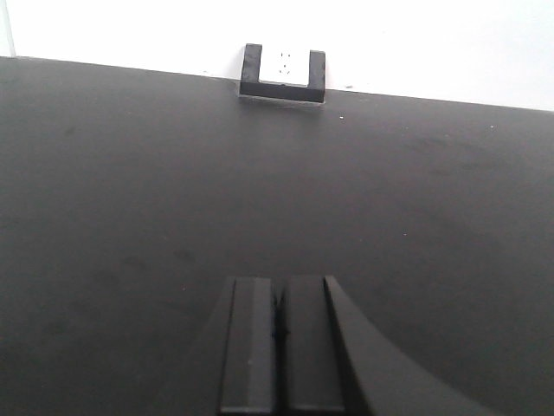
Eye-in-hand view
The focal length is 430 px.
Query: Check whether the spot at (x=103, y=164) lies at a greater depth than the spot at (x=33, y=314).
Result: Yes
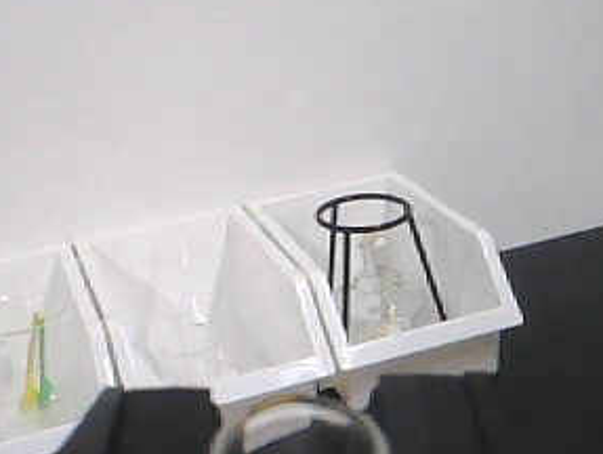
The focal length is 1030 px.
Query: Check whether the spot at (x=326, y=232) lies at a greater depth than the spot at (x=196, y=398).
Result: Yes
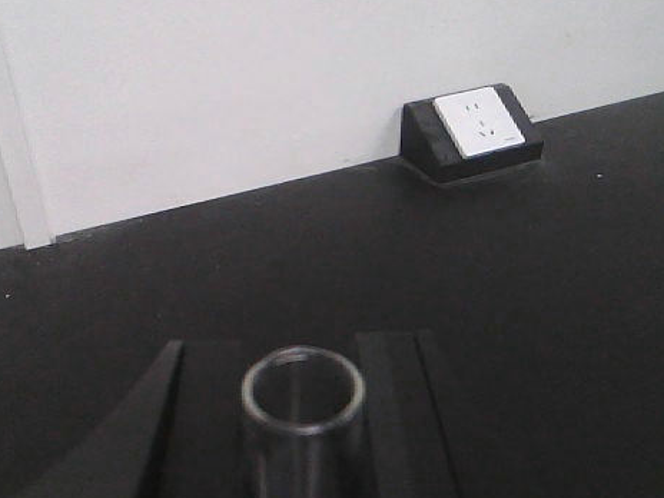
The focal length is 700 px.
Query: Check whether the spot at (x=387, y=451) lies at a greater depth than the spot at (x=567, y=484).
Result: No
